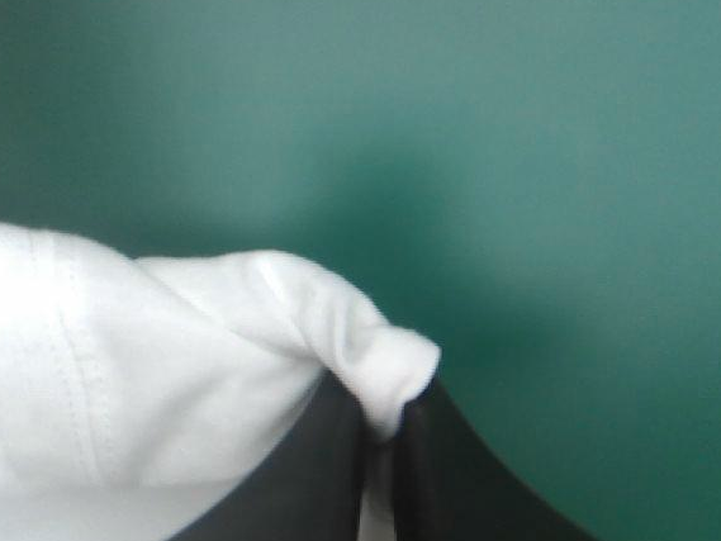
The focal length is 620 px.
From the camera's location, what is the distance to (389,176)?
161 millimetres

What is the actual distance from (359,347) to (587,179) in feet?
0.30

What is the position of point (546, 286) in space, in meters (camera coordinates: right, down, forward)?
(0.049, 0.004, 0.165)

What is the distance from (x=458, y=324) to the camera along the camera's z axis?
167mm

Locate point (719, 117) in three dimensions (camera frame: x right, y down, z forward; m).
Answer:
(0.091, -0.039, 0.157)

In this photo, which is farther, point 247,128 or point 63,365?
point 247,128

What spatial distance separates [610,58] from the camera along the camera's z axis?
15.6 centimetres

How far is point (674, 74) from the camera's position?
156mm

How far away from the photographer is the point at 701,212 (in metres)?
0.16

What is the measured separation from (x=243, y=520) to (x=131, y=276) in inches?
2.19

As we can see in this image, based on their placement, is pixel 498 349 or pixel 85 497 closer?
pixel 85 497

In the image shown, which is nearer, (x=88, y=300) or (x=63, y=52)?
(x=88, y=300)

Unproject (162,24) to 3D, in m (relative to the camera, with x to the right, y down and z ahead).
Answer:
(-0.049, -0.061, 0.155)

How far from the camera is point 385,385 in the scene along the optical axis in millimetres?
99

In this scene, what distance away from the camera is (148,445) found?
11.7 centimetres

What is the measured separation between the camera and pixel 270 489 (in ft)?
0.25

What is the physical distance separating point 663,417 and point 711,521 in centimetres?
3.2

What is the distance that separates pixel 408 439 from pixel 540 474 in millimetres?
96

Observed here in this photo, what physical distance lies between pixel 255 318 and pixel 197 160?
0.07m

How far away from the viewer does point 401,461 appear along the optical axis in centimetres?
9.7

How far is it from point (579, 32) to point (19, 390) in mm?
147
